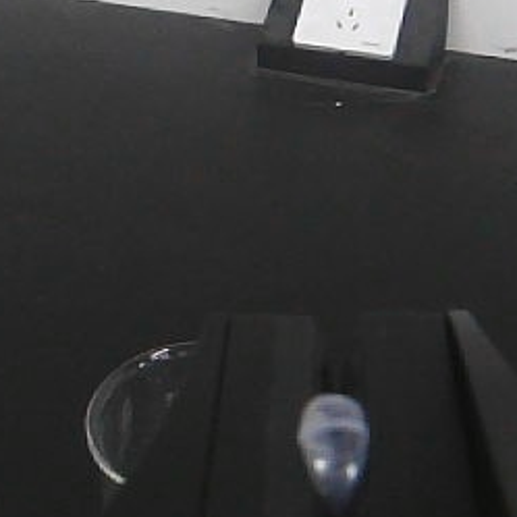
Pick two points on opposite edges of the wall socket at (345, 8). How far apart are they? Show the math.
Physical size ≈ 8.4 cm
Endpoints: (304, 3), (404, 16)
Size in pixels = √((404 - 304)² + (16 - 3)²) = 101 px
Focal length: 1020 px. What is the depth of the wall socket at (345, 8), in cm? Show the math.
Depth = focal length × physical size / size in pixels = 1020 × 8.4 / 101 = 84.8 cm
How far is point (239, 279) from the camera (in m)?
0.606
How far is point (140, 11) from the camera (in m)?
0.941
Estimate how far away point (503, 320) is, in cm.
58.0
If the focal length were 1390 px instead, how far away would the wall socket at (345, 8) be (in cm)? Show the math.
Depth = focal length × physical size / size in pixels = 1390 × 8.4 / 101 = 115.6 cm
